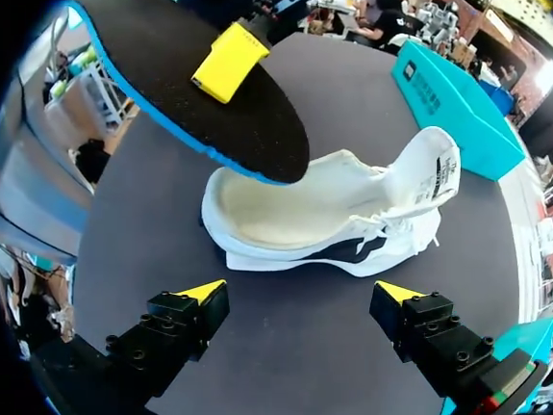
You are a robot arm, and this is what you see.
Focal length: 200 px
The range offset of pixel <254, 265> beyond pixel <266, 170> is 0.130 m.
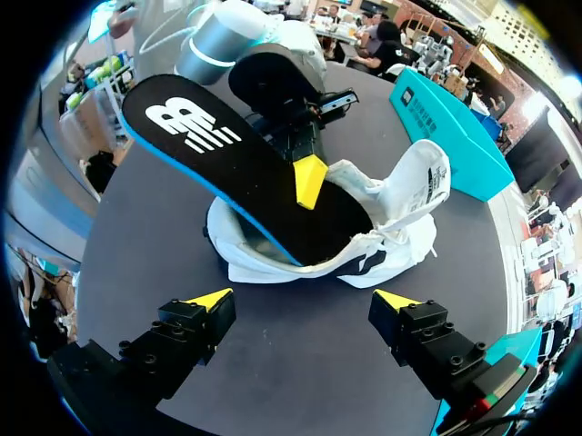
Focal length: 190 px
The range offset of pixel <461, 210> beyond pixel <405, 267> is 0.132 m.
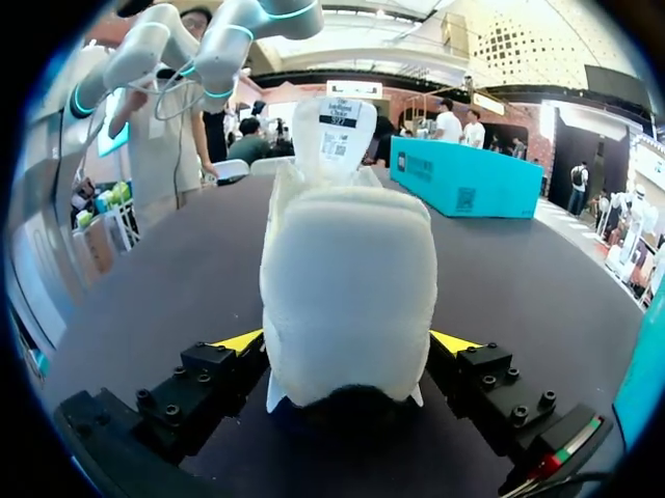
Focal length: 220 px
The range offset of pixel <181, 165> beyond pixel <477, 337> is 0.512 m.
